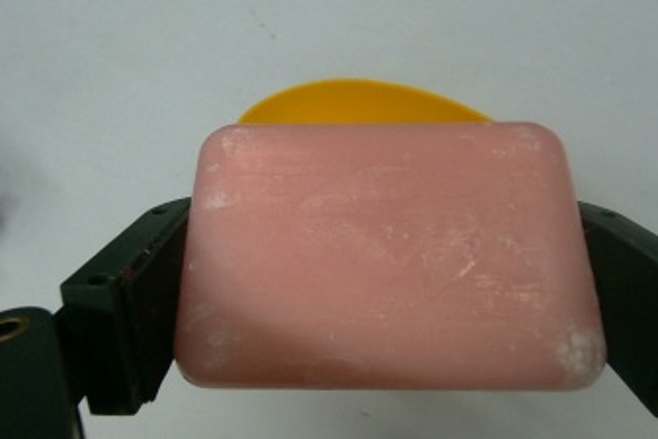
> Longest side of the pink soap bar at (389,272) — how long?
Around 0.070 m
